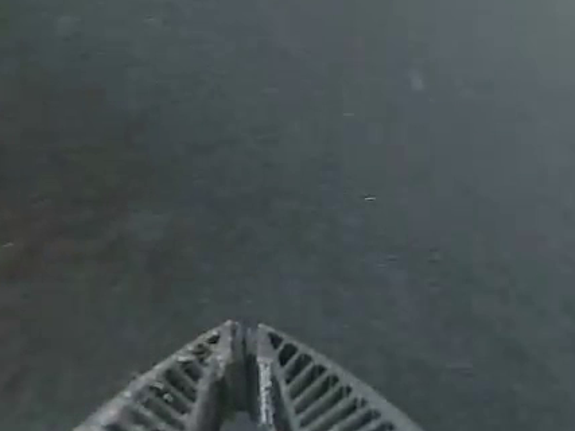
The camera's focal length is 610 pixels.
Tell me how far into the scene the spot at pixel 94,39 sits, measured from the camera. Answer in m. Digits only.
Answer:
0.258
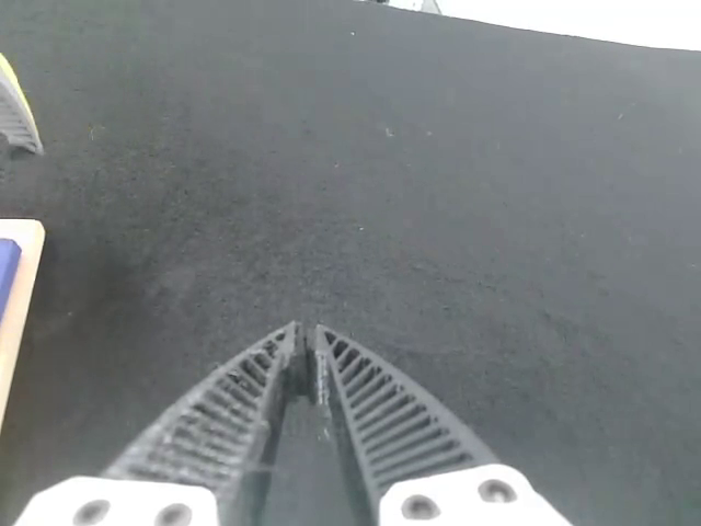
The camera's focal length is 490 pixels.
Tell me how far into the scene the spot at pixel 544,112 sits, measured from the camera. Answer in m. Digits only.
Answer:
0.334
